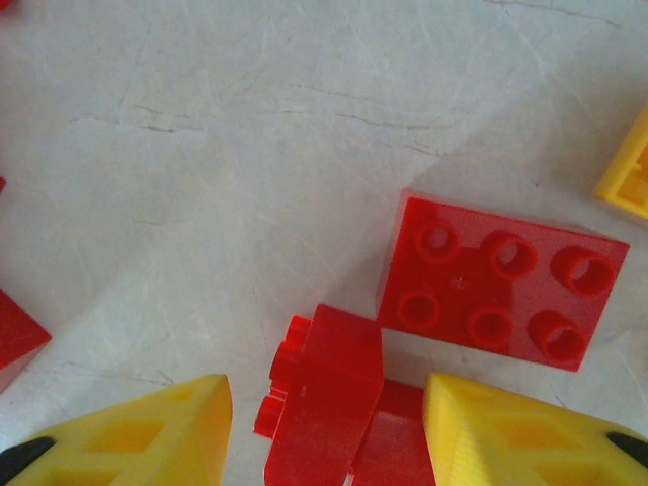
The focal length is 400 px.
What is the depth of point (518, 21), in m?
0.092
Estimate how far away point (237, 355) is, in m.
0.123
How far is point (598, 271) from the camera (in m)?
0.083
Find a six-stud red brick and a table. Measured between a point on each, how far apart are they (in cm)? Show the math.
Six-stud red brick: at (501, 294), depth ≈ 8.8 cm
Table: at (253, 152), depth ≈ 10.8 cm
Difference across the image ≈ 6.8 cm
Depth difference = 10.8 - 8.8 = 2.0 cm
Distance = sqrt(difference across the image^2 + depth difference^2) = sqrt(6.8^2 + 2.0^2) = 7.1 cm
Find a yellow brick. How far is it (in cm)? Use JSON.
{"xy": [630, 171], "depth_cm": 7.7}
